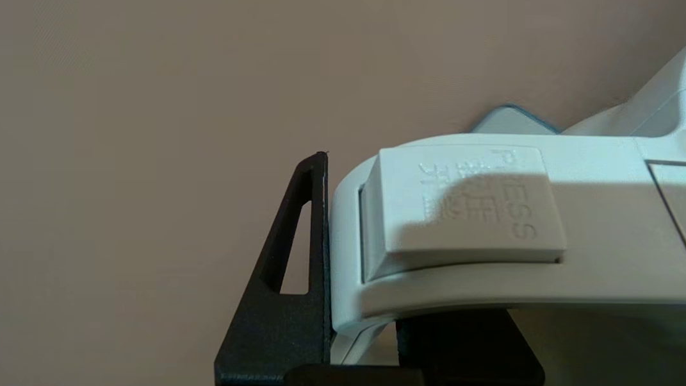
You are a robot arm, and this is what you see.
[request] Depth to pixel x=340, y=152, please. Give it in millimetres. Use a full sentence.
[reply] The range from the camera to pixel x=340, y=152 is 345 millimetres.
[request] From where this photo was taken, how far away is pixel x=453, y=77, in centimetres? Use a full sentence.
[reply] Pixel x=453, y=77 has a depth from the camera of 34.5 centimetres.
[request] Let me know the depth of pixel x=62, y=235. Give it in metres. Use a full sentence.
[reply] In this image, the depth of pixel x=62, y=235 is roughly 0.287 metres.
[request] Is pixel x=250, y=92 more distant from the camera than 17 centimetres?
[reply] Yes
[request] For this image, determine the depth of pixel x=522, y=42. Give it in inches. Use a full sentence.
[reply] Measured from the camera, pixel x=522, y=42 is 13.9 inches away.
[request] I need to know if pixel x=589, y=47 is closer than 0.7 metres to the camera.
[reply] Yes
